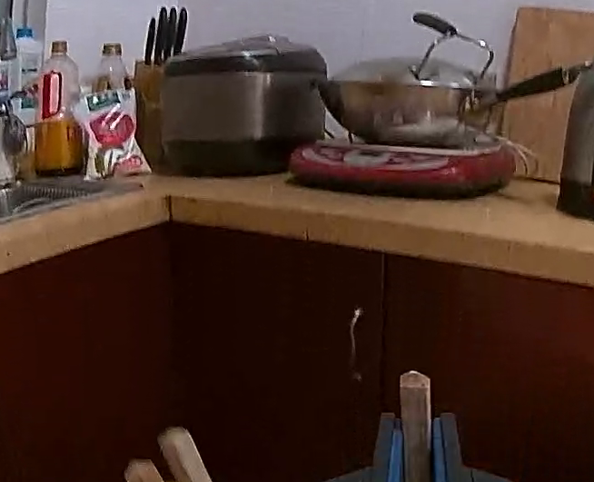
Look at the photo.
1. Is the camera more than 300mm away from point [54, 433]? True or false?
True
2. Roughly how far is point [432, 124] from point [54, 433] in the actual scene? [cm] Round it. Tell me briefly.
Point [432, 124] and point [54, 433] are 69cm apart.
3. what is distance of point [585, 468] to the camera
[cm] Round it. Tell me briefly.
Point [585, 468] sits 55cm from the camera.
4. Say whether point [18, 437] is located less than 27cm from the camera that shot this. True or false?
False
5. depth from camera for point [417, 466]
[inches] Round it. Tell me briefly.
In camera coordinates, point [417, 466] has a depth of 4in.
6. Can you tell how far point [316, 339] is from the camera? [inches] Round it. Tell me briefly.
The estimated depth of point [316, 339] from the camera is 29in.
